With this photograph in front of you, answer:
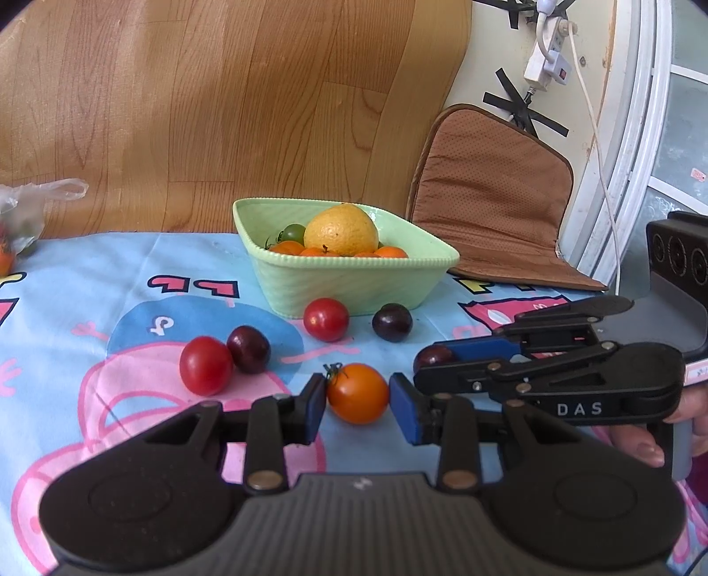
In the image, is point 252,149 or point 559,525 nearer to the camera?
point 559,525

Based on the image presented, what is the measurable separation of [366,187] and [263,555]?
444 mm

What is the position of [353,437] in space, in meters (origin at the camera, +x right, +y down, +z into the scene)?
(-0.005, 0.065, 0.151)

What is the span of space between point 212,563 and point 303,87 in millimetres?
411

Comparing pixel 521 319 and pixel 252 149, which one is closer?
pixel 521 319

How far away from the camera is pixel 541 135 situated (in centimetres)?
47.1

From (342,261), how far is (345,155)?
0.857ft

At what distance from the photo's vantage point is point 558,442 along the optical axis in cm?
7.2

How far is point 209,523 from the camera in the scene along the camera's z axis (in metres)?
0.042

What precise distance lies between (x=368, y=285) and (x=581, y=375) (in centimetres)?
14.6

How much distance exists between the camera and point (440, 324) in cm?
25.9

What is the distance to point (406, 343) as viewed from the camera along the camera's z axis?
0.229 m

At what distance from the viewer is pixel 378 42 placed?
11.85 inches

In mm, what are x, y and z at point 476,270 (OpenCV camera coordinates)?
(132, -39, 367)

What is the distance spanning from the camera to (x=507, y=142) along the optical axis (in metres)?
0.437

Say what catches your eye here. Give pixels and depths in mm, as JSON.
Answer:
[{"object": "orange tomato", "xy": [357, 393], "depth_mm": 147}, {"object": "big yellow citrus", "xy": [341, 231], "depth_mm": 262}, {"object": "brown cushion", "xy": [495, 199], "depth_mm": 486}, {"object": "green bowl", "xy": [345, 283], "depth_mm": 213}]

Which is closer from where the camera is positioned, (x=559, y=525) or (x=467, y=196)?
(x=559, y=525)

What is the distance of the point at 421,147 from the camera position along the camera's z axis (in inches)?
16.61
